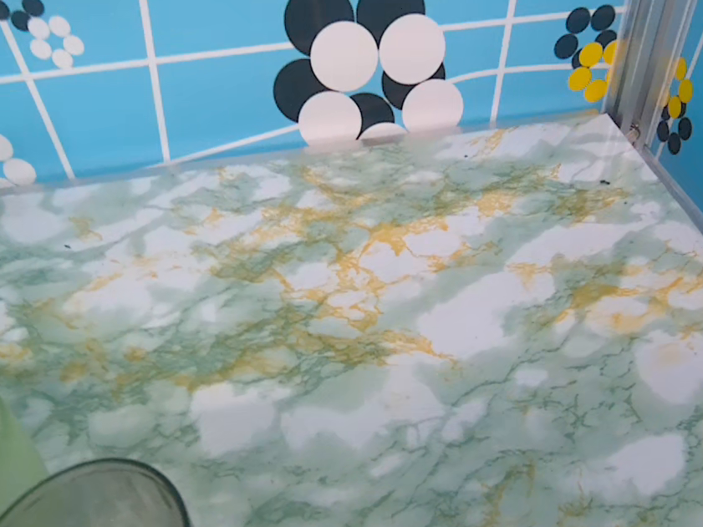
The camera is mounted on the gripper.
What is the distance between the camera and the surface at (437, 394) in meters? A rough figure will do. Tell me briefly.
Roughly 0.30 m from the viewpoint.
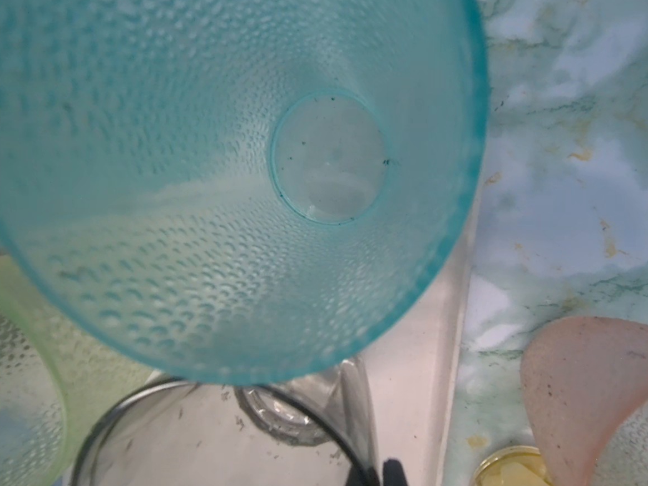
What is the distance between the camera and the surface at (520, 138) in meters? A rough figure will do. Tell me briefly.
Roughly 0.16 m from the viewpoint.
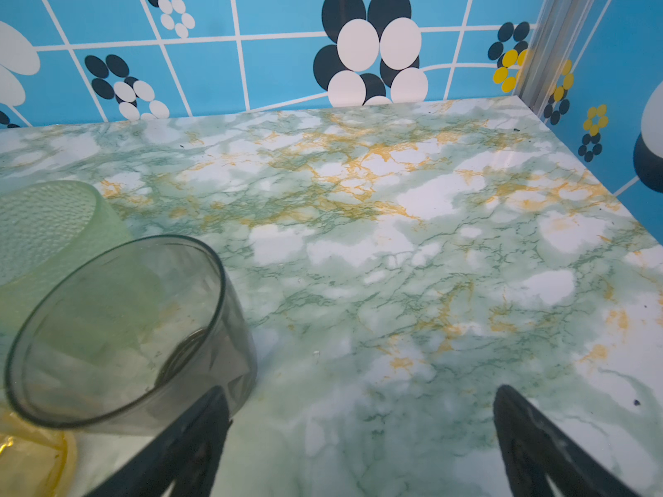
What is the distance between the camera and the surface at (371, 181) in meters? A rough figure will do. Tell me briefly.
Roughly 0.27 m from the viewpoint.
